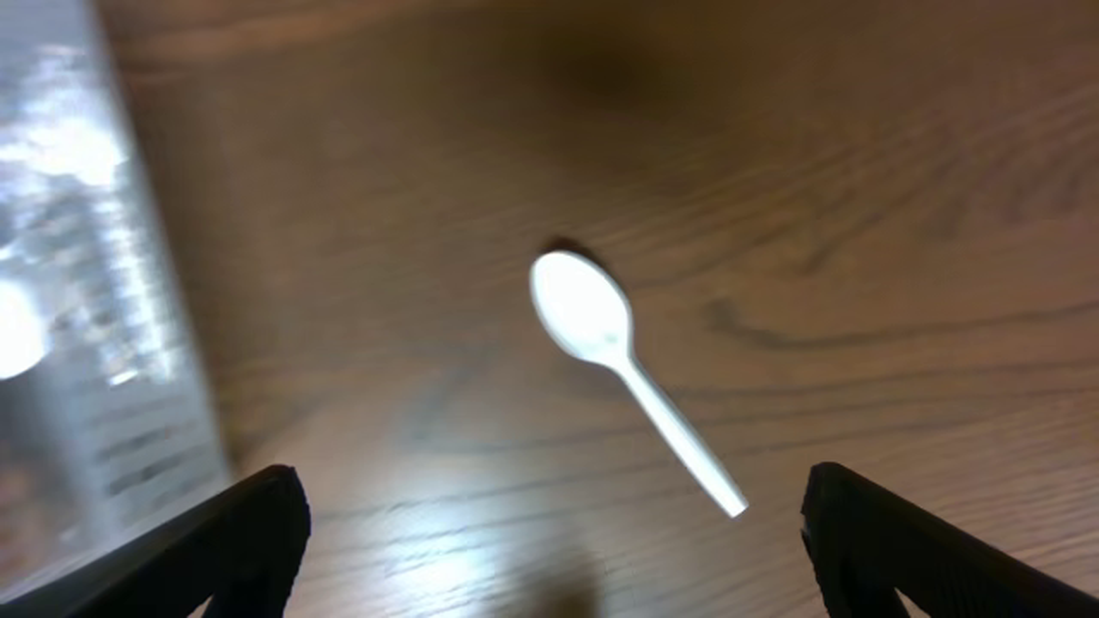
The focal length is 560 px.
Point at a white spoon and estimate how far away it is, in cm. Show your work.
Position in the image: (581, 302)
Opposite edges: (540, 258), (746, 505)
Size in the image = sqrt((746 - 540)^2 + (505 - 258)^2) = 322 px
Real size: about 16.9 cm
Depth = focal length * real size / size in the image = 560 * 16.9 / 322 = 29.4 cm
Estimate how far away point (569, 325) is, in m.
0.290
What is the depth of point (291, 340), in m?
0.292
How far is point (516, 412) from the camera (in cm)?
29.2
